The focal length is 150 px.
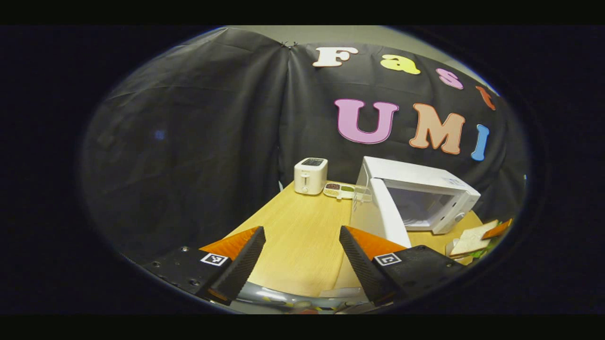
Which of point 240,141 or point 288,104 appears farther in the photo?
point 288,104

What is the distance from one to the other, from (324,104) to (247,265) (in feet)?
2.638

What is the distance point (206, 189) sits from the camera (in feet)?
1.673

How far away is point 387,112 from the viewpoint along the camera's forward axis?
58.7cm

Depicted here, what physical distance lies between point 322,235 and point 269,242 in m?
0.157

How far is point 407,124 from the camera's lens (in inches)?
22.35

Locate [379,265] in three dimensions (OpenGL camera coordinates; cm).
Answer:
(4.5, -6.2, -6.3)

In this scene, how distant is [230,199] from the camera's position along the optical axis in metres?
0.626

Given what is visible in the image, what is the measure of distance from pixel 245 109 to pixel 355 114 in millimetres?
519

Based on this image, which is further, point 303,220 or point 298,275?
point 303,220

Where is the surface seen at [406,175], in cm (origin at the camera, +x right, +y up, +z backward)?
(28.5, -1.2, -34.1)

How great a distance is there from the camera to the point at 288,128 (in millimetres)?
782

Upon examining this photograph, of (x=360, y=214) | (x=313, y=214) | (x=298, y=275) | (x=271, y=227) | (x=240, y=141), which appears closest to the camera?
(x=298, y=275)

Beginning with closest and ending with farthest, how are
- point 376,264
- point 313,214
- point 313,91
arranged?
point 376,264 → point 313,214 → point 313,91

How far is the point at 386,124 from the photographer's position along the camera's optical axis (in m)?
0.613

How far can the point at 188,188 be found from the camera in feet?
1.436

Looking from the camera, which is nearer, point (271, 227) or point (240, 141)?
point (271, 227)

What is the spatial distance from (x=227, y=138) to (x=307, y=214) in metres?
0.459

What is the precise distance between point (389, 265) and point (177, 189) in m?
0.594

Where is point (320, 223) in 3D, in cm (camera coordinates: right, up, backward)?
(6.0, -19.4, -46.8)

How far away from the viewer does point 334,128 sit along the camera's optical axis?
74.0 cm

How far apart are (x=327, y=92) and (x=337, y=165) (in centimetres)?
45.0

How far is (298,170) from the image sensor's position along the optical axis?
61.4 cm
